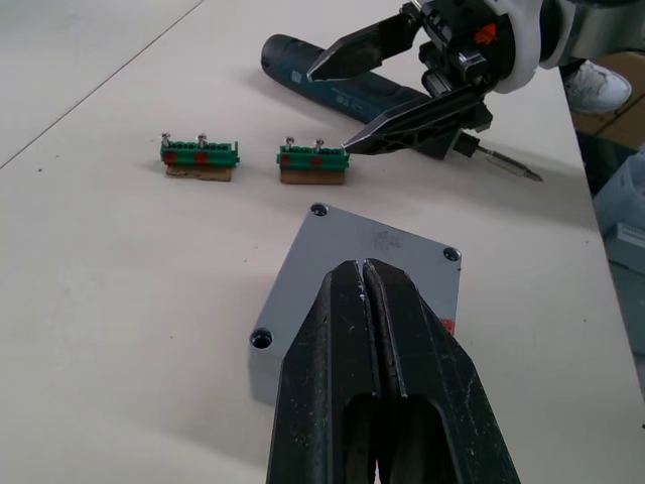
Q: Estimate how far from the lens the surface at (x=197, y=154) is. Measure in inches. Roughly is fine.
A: 10
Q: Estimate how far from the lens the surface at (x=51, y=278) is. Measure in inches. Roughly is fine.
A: 8
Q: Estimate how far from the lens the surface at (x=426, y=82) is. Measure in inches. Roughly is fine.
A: 11
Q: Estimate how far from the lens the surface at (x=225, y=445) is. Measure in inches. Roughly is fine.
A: 7
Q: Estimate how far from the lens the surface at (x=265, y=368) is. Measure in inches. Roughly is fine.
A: 6
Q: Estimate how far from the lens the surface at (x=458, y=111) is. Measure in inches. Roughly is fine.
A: 9
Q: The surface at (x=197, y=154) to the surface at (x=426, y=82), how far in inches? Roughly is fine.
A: 6
